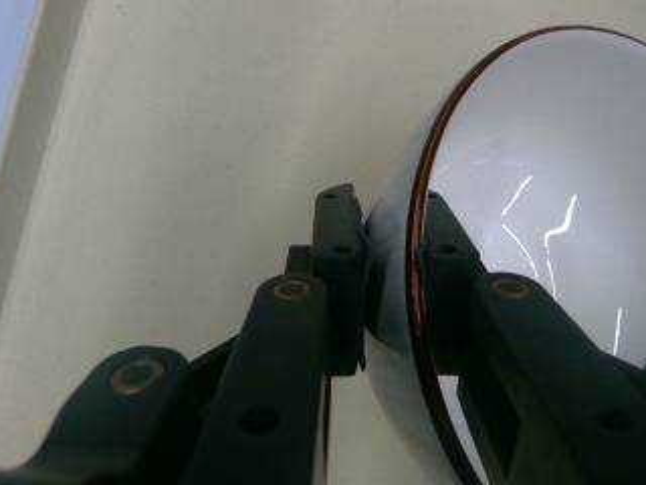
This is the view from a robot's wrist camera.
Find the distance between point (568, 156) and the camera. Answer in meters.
Around 0.120 m.
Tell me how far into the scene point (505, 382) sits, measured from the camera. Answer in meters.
Around 0.060 m.
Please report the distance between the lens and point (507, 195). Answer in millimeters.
Around 133 mm.
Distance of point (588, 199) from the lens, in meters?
Around 0.125 m.
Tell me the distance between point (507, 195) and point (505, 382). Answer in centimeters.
Around 8.7 cm.
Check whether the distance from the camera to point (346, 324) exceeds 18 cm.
No.
